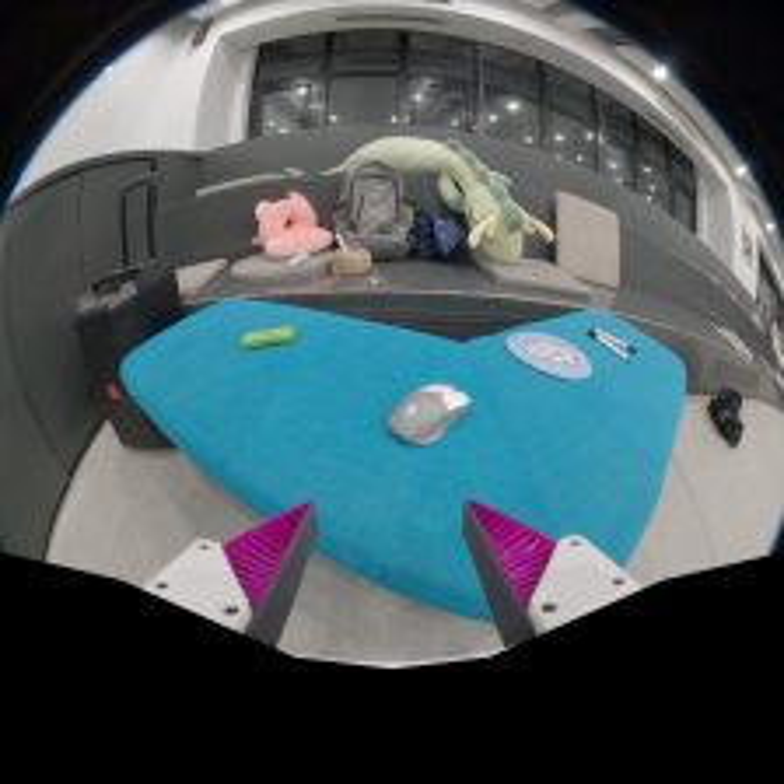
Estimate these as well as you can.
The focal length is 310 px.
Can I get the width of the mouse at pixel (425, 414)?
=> Around 6.3 cm.
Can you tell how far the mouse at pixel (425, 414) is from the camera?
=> Around 37.9 cm.
